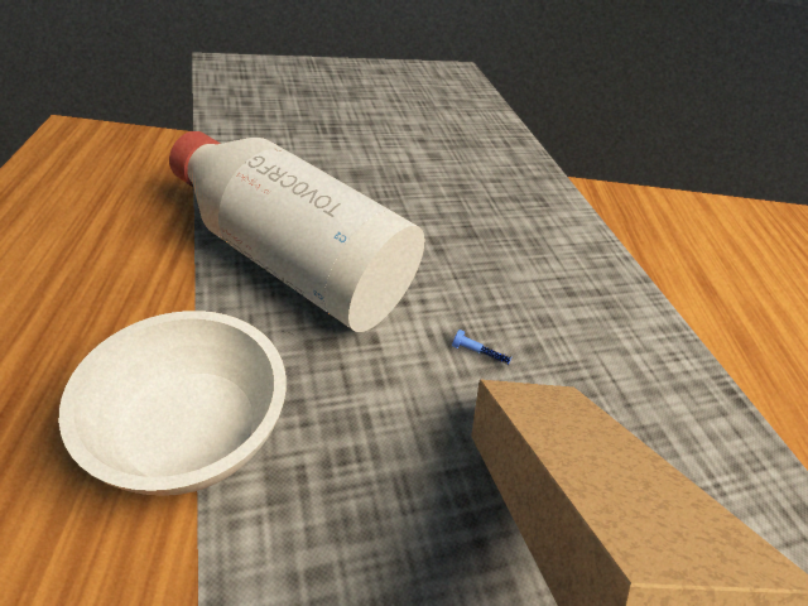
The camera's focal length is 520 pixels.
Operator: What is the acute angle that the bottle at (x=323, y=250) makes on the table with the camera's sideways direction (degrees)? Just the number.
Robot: 37
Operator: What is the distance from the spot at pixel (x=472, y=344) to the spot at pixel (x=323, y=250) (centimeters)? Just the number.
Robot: 9.0
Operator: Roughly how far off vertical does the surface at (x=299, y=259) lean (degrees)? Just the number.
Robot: 20
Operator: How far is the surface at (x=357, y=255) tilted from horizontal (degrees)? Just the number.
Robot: 38
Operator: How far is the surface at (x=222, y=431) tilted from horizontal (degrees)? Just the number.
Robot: 0
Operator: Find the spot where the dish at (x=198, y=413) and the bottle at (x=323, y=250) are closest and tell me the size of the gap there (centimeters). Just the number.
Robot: 3.5
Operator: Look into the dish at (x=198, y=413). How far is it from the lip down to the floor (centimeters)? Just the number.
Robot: 2.6
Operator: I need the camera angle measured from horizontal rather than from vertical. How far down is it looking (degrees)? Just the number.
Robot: 46
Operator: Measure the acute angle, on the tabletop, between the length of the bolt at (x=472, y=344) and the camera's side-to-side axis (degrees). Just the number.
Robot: 24
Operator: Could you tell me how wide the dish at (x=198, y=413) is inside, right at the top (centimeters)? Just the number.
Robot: 7.0
